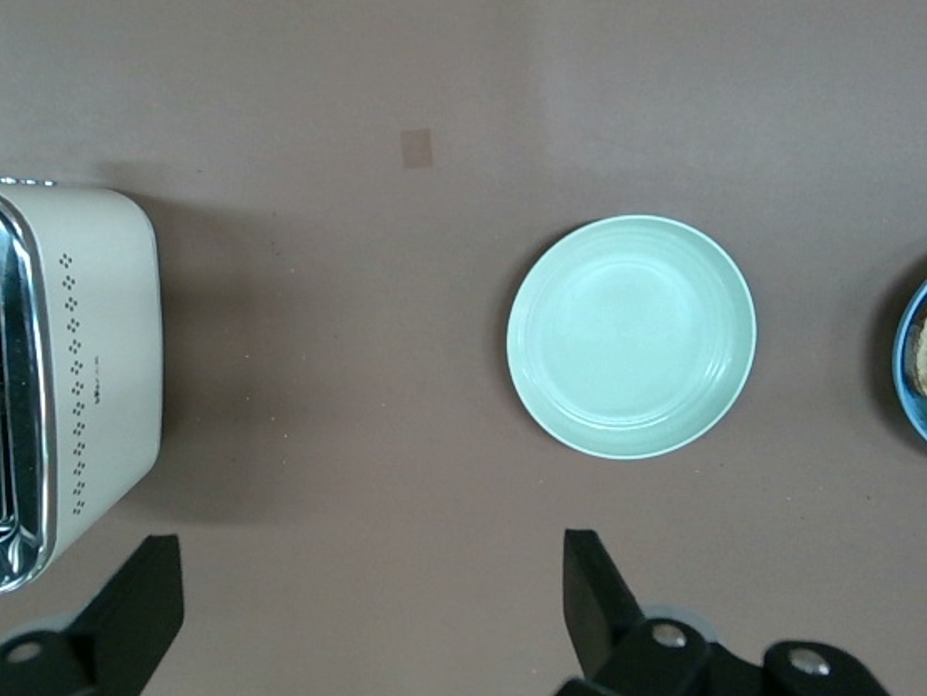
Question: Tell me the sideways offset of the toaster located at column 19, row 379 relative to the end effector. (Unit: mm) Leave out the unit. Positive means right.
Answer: -215

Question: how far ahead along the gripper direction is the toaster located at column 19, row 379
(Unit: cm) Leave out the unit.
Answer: 20

